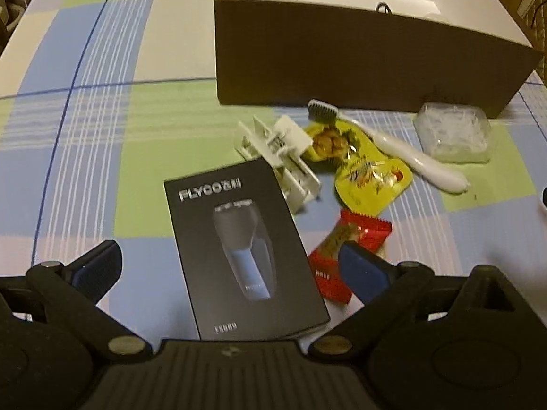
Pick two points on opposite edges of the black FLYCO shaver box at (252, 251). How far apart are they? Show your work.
True size ≈ 7.9 cm
Edge pixels: (183, 269), (300, 240)
Size in pixels = √((300 - 183)² + (269 - 240)²) = 121 px
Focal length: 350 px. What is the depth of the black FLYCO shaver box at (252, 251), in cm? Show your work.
Depth = focal length × true size / size in pixels = 350 × 7.9 / 121 = 22.9 cm
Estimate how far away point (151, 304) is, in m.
0.243
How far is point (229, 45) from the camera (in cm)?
28.6
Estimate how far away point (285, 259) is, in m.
0.217
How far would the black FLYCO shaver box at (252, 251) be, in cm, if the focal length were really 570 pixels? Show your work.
Depth = focal length × true size / size in pixels = 570 × 7.9 / 121 = 37.2 cm
